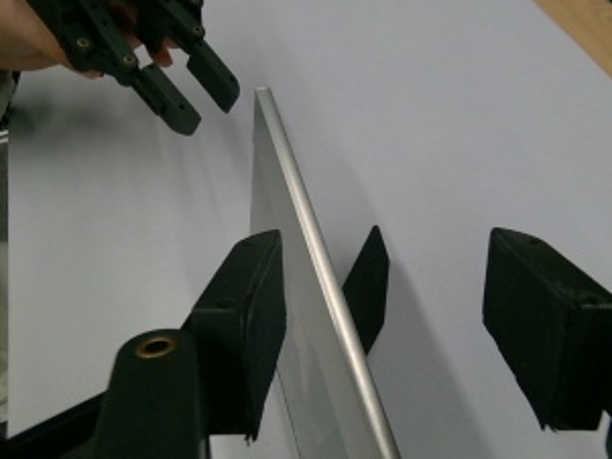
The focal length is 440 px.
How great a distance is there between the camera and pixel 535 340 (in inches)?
2.98

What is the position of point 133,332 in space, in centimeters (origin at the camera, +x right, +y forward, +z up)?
(-11.0, 29.5, -6.6)

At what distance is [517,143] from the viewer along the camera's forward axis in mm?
342

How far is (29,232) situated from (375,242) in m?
0.253

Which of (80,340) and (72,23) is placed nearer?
(72,23)

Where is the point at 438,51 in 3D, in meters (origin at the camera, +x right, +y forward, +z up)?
(0.124, 0.402, 0.166)

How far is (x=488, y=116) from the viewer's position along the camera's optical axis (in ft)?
1.176

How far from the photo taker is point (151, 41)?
30.3 cm

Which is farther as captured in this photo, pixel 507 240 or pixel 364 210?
pixel 364 210

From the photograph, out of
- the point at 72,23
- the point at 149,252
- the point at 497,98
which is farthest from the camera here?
the point at 497,98

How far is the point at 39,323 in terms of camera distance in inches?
12.02

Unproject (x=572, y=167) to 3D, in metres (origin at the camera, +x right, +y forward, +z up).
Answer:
(0.208, 0.326, 0.048)

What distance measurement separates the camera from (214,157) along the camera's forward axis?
0.361 m

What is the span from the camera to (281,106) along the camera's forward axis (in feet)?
1.255

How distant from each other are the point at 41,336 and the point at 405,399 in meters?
0.235

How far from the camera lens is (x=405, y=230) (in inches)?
12.31

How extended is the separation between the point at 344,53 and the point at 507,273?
36.7 centimetres

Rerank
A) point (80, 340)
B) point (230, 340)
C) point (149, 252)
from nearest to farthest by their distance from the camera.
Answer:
point (230, 340) → point (80, 340) → point (149, 252)

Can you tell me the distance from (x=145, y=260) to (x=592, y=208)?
1.066 feet

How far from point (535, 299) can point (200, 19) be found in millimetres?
284

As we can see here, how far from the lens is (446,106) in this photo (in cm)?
36.7

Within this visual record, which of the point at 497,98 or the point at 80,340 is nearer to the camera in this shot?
the point at 80,340
